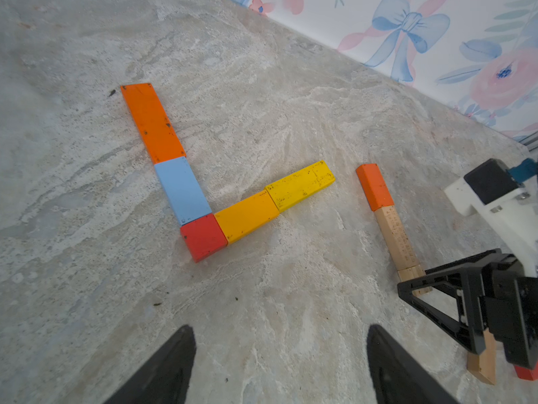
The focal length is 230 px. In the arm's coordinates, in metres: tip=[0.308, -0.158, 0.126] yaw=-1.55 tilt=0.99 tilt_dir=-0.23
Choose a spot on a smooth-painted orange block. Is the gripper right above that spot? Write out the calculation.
Smooth-painted orange block: pixel (162, 143)
Spot straight below the gripper: (233, 332)
Offset right in the picture: about -0.085 m
Offset up in the picture: about 0.148 m
Picture right, in the arm's axes = (cos(yaw), sin(yaw)) = (cos(-1.55), sin(-1.55)) = (0.021, -1.000)
Picture up, in the arm's axes = (-sin(yaw), cos(yaw)) = (1.000, 0.021)
Move = offset right * picture right + offset up * picture up = -0.085 * (0.021, -1.000) + 0.148 * (1.000, 0.021) = (0.146, 0.088) m
Goal = tip + move = (0.308, -0.158) + (0.146, 0.088) = (0.454, -0.070) m
Length of the move = sqrt(0.146^2 + 0.088^2) = 0.170 m
Lined up (within 0.02 m)? 0.170 >= 0.02, so no
